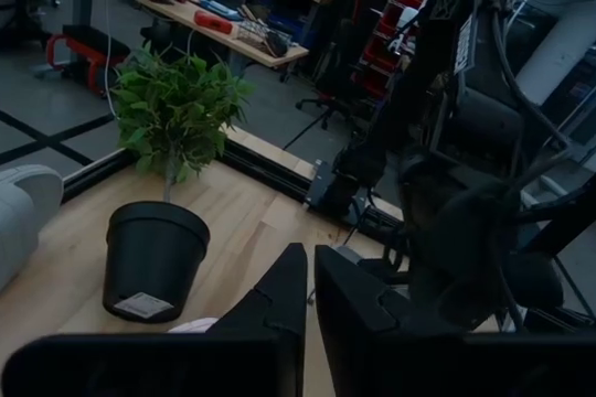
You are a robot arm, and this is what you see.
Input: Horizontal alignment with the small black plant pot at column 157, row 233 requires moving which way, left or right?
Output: That's left.
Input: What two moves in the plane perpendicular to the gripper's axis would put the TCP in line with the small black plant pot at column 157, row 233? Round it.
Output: Go 0.14 meters left and 0.11 meters down.
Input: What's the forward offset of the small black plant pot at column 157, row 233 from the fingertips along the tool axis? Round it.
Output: The small black plant pot at column 157, row 233: 0.25 meters.
